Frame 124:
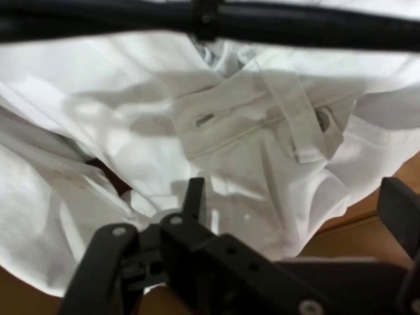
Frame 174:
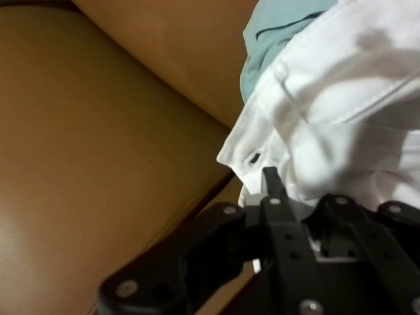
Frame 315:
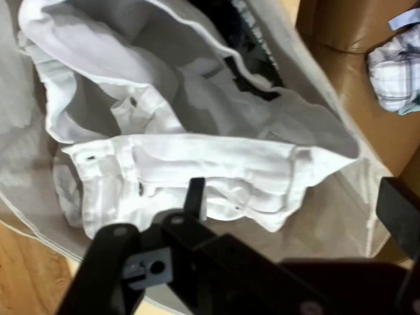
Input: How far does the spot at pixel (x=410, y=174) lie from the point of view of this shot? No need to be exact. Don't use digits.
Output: one hundred sixteen centimetres
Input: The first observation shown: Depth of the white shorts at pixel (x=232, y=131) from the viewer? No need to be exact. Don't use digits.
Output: seventeen centimetres
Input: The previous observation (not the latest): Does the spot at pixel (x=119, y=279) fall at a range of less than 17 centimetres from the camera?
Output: yes
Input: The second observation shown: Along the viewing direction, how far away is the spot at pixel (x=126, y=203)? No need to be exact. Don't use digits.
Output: forty-eight centimetres
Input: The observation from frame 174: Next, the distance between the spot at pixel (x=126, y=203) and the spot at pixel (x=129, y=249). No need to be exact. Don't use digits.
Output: seven centimetres
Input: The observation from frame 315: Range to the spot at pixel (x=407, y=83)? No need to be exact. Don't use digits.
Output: seventy-one centimetres
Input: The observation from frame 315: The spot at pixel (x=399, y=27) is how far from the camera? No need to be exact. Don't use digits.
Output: seventy centimetres
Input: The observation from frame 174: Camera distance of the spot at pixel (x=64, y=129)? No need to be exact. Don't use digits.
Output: fifty-two centimetres
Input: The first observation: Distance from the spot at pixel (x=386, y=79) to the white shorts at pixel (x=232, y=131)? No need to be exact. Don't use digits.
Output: eight centimetres
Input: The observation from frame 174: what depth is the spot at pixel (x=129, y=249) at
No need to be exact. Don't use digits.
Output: forty-five centimetres
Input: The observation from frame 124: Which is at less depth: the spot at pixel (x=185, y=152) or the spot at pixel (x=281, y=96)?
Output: the spot at pixel (x=281, y=96)
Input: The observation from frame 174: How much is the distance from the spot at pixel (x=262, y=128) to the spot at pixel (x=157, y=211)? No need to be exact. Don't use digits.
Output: thirty-five centimetres
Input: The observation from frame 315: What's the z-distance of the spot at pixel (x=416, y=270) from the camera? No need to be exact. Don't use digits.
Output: eight centimetres
